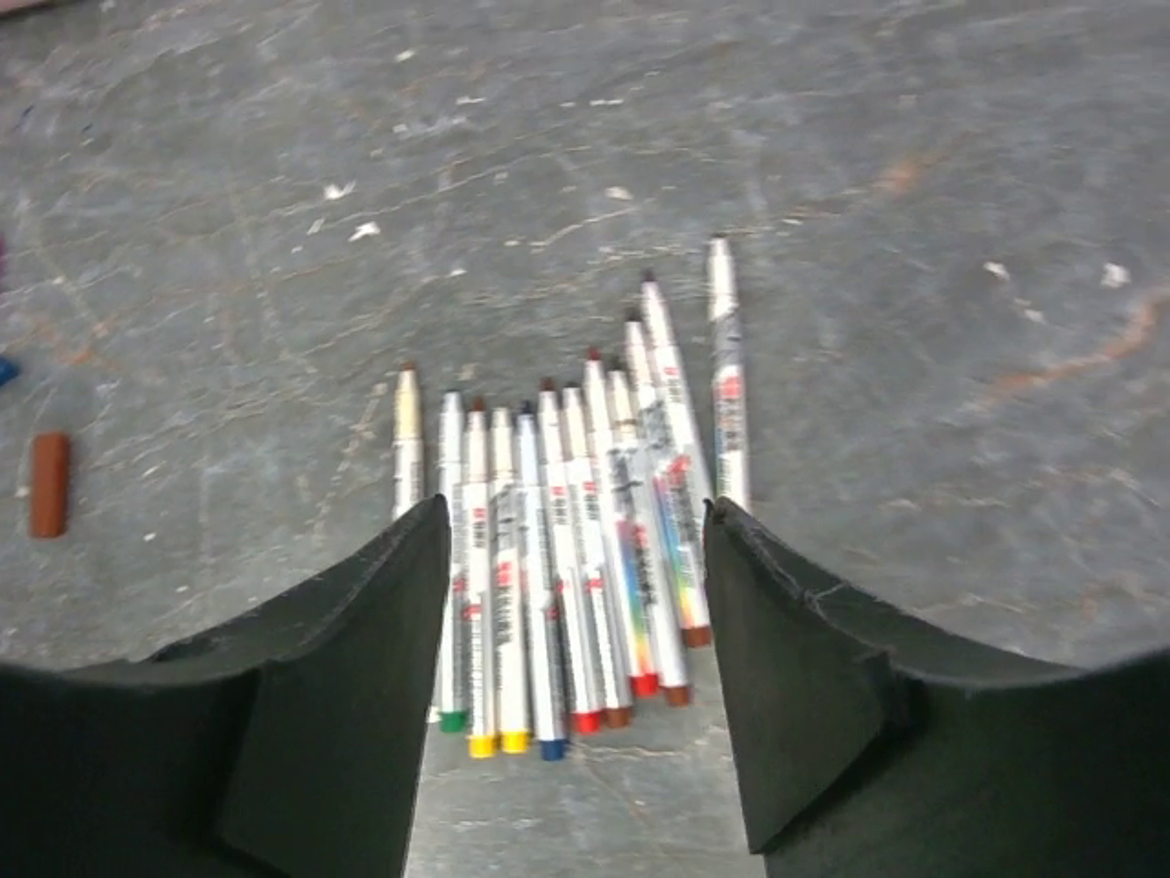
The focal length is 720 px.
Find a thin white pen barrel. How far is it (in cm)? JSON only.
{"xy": [534, 529], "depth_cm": 27.1}
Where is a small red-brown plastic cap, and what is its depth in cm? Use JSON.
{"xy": [677, 694], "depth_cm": 25.6}
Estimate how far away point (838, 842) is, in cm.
7.7
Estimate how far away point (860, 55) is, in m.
0.317
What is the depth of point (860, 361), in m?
0.287
